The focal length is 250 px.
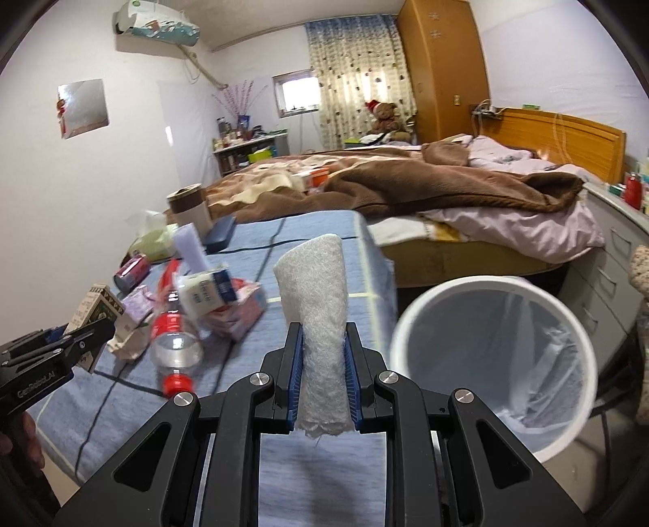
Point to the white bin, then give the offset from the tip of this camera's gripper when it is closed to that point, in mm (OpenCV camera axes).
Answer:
(492, 365), offset (247, 100, 143)

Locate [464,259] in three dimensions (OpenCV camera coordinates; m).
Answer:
(0.420, -0.029, 0.630)

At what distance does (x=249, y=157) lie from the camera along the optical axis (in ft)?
7.50

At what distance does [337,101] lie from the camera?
2.19 meters

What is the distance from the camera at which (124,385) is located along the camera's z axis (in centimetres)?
21.2

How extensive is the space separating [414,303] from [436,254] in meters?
0.45

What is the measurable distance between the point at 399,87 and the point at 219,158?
6.712 ft

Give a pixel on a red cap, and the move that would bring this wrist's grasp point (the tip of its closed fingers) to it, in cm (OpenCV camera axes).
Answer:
(178,384), offset (-12.4, 6.5, 4.8)

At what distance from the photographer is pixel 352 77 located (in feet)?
6.63

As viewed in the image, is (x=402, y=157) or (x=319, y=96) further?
(x=319, y=96)

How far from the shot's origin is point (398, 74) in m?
1.89

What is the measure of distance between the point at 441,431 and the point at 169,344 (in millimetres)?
241

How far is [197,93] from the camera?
6.020 ft

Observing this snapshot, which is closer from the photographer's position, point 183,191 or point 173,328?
point 173,328

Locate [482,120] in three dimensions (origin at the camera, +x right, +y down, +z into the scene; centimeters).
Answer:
(126.9, -115.3, 136.3)

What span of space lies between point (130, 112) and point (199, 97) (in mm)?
997

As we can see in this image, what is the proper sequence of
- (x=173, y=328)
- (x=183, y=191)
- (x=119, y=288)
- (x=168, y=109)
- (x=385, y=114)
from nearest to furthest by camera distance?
(x=173, y=328)
(x=119, y=288)
(x=183, y=191)
(x=168, y=109)
(x=385, y=114)

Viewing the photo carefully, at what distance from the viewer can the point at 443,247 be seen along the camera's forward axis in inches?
24.68

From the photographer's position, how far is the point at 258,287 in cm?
29.0
